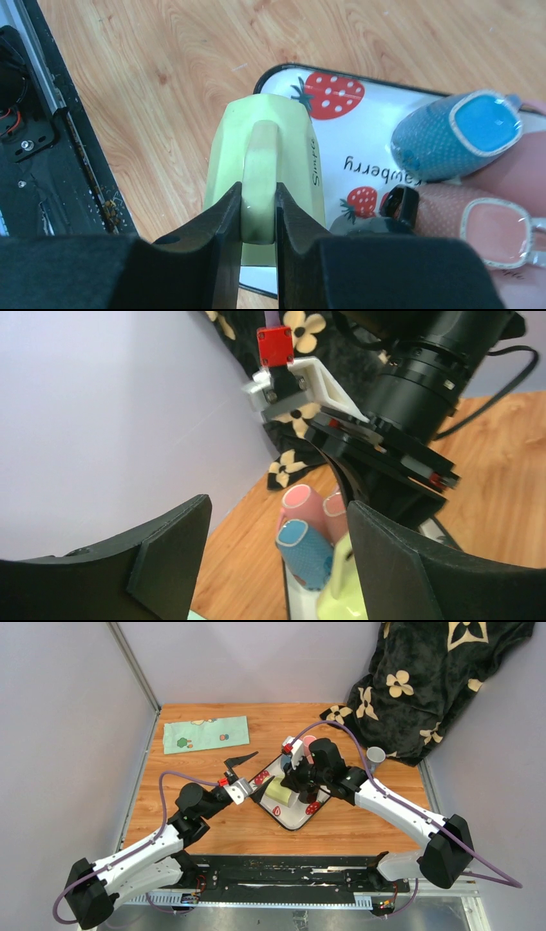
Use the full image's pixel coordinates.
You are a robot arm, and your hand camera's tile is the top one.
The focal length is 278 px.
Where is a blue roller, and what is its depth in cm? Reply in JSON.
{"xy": [457, 135], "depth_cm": 21.7}
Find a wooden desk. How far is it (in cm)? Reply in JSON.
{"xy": [161, 77], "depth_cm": 37.1}
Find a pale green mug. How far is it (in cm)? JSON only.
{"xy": [296, 174], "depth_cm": 16.5}
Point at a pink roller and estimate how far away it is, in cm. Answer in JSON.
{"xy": [495, 225], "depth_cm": 20.4}
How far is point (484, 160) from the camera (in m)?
0.221
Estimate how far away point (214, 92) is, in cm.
35.9
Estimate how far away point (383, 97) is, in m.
0.329
